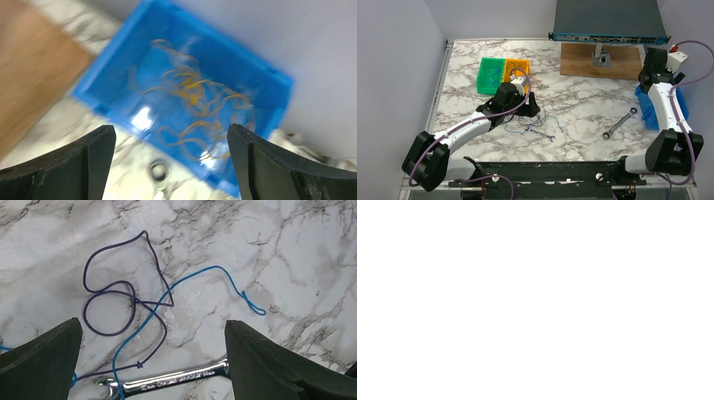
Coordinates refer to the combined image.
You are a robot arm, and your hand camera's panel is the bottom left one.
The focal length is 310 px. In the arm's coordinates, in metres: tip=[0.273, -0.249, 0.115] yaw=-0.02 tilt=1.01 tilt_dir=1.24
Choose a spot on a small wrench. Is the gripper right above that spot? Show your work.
Small wrench: at (167, 382)
Spot straight below the gripper: (103, 321)
Offset right in the picture ≈ 0.054 m
Offset up in the picture ≈ -0.052 m
Picture right, in the arm's axes = (cos(yaw), sin(yaw)) = (cos(-0.02), sin(-0.02)) = (1.000, -0.020)
Picture up, in the arm's axes = (-sin(yaw), cos(yaw)) = (0.020, 1.000)
Move = offset right × picture right + offset up × picture up = 0.054 × (1.000, -0.020) + (-0.052) × (0.020, 1.000) = (0.053, -0.053) m
Target = tip + move = (0.273, -0.249) + (0.053, -0.053) = (0.326, -0.302) m
Distance to move = √(0.053² + (-0.053)²) = 0.075 m
Lined up (within 0.02 m)? 0.075 ≥ 0.02, so no
